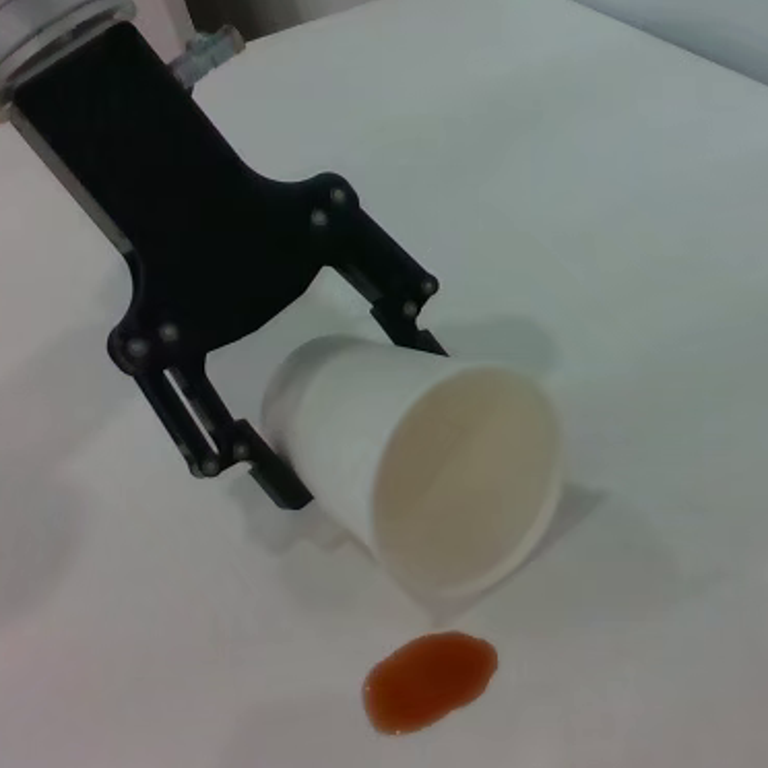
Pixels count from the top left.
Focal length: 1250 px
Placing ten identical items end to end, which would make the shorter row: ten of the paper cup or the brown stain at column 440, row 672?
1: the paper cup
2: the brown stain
2
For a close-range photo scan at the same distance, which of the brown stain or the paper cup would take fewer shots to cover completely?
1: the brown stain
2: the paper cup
1
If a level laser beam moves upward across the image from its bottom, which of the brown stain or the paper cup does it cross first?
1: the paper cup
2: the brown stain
2
